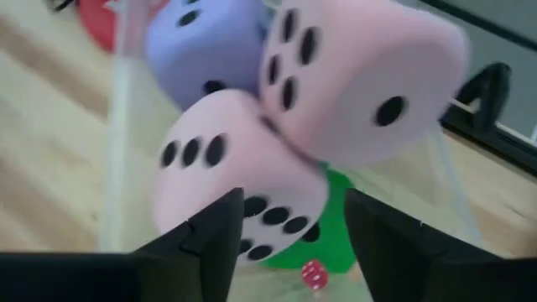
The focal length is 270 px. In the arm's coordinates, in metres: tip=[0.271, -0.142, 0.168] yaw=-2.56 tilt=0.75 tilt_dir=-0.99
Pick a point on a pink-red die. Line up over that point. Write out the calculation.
Pink-red die: pixel (317, 269)
Spot straight below the gripper: (289, 213)
Offset right in the image ~ 0.030 m
Offset up in the image ~ -0.028 m
Image right, in the arm's axes = (cos(yaw), sin(yaw)) = (cos(-2.56), sin(-2.56)) = (-0.836, -0.549)
Image up, in the arm's axes = (-sin(yaw), cos(yaw)) = (0.549, -0.836)
Move = offset right * image right + offset up * image up = 0.030 * (-0.836, -0.549) + (-0.028) * (0.549, -0.836) = (-0.040, 0.007) m
New position = tip + move = (0.271, -0.142) + (-0.040, 0.007) = (0.231, -0.135) m
Distance to move = sqrt((-0.040)**2 + 0.007**2) = 0.041 m
Lined up before the move (within 0.02 m)? 0.041 >= 0.02, so no
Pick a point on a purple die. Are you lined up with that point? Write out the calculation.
Purple die: pixel (204, 42)
Spot straight below the gripper: (289, 213)
Offset right in the image ~ -0.051 m
Offset up in the image ~ 0.101 m
Image right, in the arm's axes = (cos(yaw), sin(yaw)) = (cos(-2.56), sin(-2.56)) = (-0.836, -0.549)
Image up, in the arm's axes = (-sin(yaw), cos(yaw)) = (0.549, -0.836)
Move = offset right * image right + offset up * image up = -0.051 * (-0.836, -0.549) + 0.101 * (0.549, -0.836) = (0.098, -0.056) m
New position = tip + move = (0.271, -0.142) + (0.098, -0.056) = (0.369, -0.198) m
Distance to move = sqrt(0.098**2 + (-0.056)**2) = 0.113 m
Lined up (within 0.02 m)? 0.113 >= 0.02, so no
